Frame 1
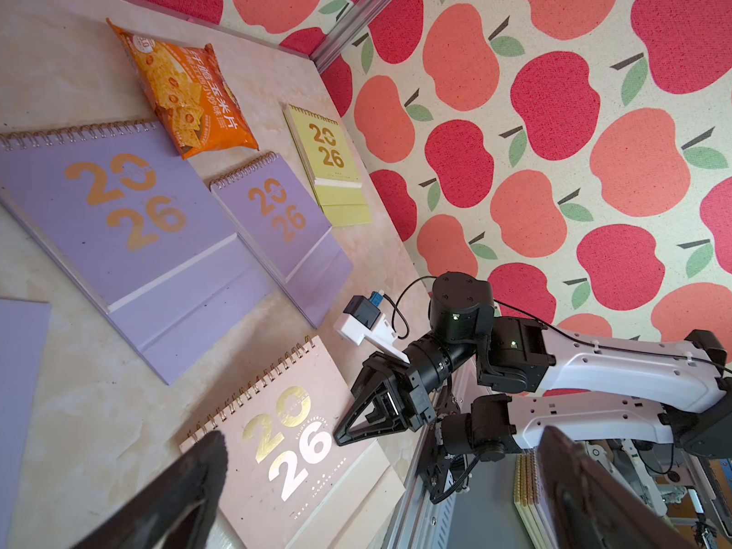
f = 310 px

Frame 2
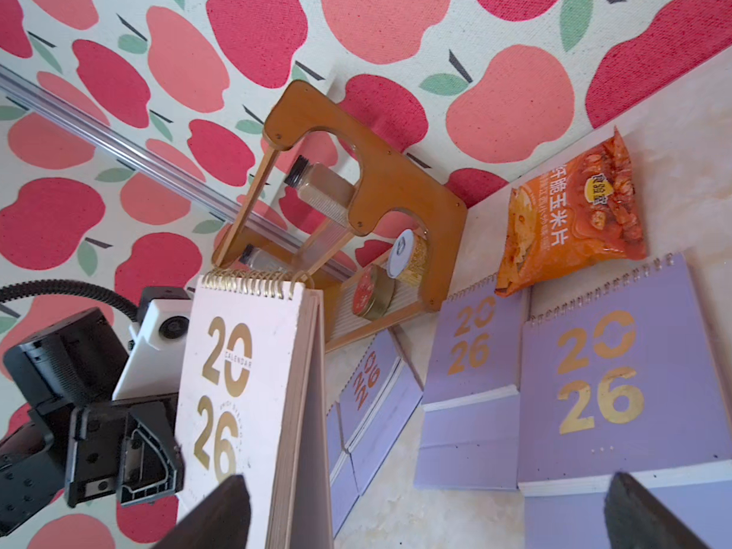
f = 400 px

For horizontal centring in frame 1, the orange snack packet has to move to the right.
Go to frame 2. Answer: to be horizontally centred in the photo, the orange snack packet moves left.
